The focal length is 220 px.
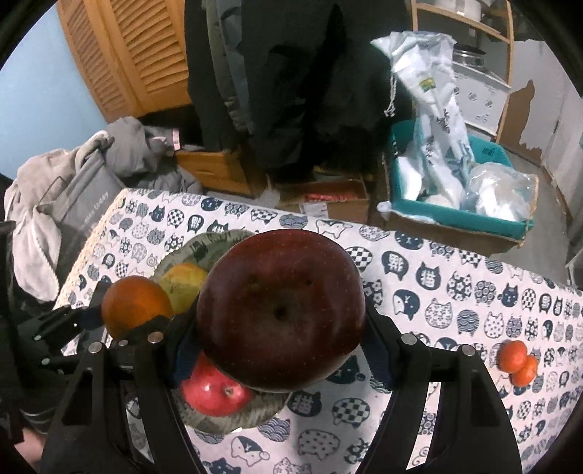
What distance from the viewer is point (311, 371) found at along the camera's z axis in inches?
2.69

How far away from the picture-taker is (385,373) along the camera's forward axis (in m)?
0.06

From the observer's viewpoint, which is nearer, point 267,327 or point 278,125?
point 267,327

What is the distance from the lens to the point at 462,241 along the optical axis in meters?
0.34

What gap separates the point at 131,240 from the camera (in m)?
0.38

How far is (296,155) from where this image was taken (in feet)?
1.57

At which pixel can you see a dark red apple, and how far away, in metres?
(281, 310), 0.071 metres

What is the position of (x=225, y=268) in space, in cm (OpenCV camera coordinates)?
(-2.1, 1.2, 8.1)

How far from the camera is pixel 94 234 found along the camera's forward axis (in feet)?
1.29

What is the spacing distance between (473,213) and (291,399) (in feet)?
1.33

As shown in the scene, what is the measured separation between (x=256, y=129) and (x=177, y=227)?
0.817 ft

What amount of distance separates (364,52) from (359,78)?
0.06 m

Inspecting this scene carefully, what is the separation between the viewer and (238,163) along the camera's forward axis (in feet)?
2.37

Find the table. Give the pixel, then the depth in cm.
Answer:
(456, 292), 21.7 cm

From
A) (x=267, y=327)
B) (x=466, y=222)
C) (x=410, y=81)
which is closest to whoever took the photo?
(x=267, y=327)

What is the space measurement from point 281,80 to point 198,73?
22.9 cm

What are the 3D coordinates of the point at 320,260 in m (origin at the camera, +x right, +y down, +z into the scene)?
(0.014, 0.008, 0.078)

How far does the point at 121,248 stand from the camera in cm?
37.3

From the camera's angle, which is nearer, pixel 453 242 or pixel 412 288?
pixel 412 288
